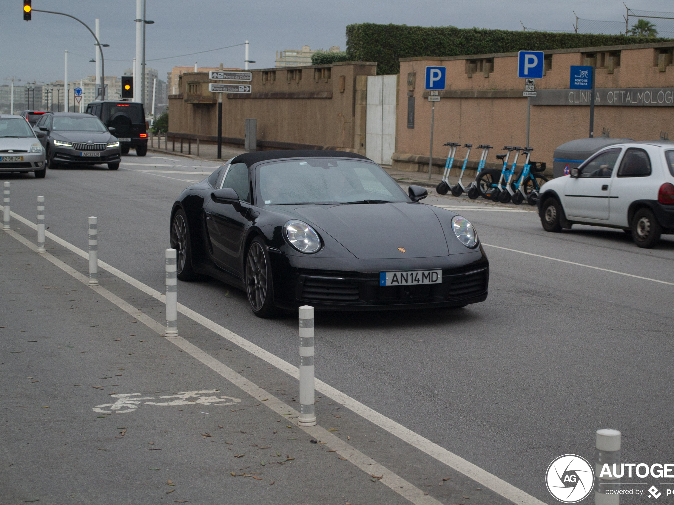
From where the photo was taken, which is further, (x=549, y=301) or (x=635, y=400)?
(x=549, y=301)

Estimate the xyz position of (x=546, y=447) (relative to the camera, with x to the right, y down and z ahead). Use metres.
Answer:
(1.05, 0.98, 4.49)

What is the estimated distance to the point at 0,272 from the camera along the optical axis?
392 inches

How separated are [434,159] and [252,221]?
2325cm

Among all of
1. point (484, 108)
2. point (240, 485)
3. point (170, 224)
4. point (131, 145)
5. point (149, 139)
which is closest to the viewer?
point (240, 485)

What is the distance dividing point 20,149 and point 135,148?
1618 centimetres

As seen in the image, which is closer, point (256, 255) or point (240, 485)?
point (240, 485)

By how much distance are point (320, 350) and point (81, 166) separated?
25406mm

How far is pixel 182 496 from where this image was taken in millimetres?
3913

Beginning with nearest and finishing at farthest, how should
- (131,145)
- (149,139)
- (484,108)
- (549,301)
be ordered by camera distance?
1. (549,301)
2. (484,108)
3. (131,145)
4. (149,139)

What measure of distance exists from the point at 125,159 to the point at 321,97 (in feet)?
29.3

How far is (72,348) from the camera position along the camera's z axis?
259 inches

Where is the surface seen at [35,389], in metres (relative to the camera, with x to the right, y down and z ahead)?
(-1.85, 0.84, 5.53)

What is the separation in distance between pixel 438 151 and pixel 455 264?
23666 millimetres

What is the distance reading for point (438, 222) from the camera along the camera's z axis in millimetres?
7788

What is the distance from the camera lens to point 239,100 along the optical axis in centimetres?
4818

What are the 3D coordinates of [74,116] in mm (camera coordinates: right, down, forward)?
(-8639, -4477, 29605)

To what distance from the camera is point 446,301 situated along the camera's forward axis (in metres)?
7.35

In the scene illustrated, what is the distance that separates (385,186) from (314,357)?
12.3 ft

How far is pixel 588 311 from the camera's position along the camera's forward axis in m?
8.07

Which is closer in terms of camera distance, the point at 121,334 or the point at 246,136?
the point at 121,334

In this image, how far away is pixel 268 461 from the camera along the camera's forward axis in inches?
169

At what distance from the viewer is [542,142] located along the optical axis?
25270 mm
